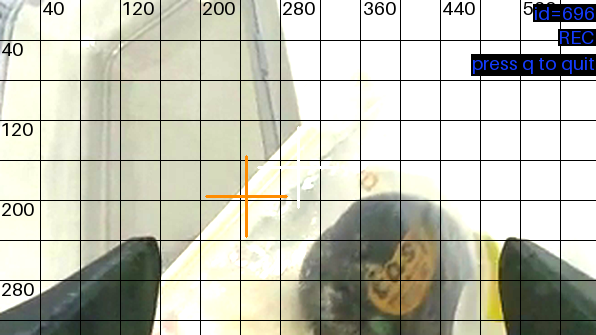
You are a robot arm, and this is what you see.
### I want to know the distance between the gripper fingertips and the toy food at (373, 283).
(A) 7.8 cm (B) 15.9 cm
A

